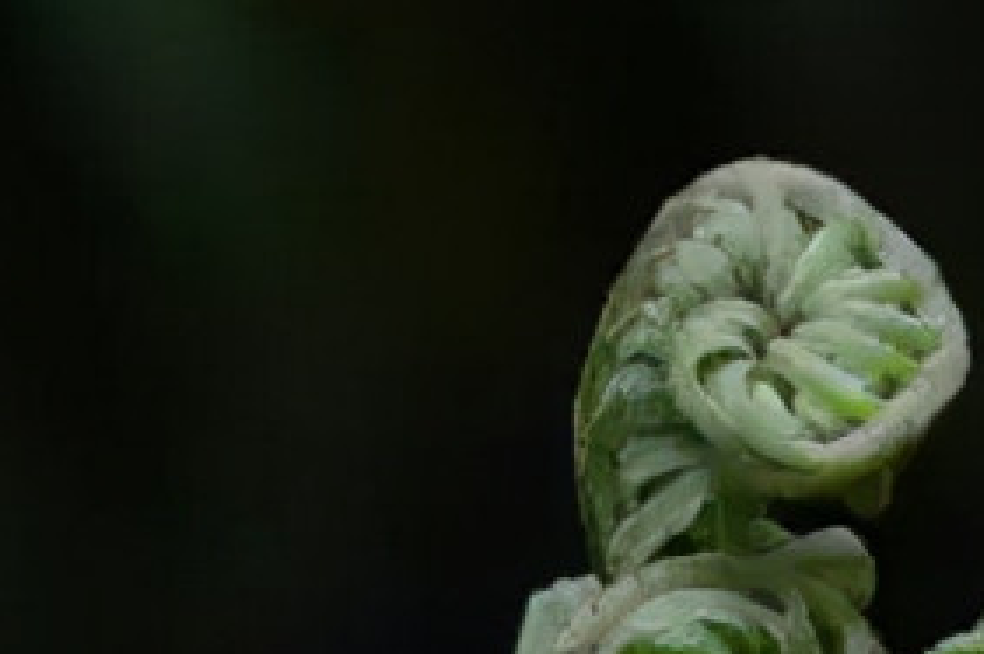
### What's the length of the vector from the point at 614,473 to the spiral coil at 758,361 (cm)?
Roughly 1.2 centimeters.

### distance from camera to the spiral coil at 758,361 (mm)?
322 millimeters from the camera.

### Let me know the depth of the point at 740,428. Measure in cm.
The camera is 31.8 centimeters from the point at 740,428.

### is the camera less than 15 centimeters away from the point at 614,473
no

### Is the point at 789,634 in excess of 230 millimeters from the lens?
yes

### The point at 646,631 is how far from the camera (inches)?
12.3 inches.

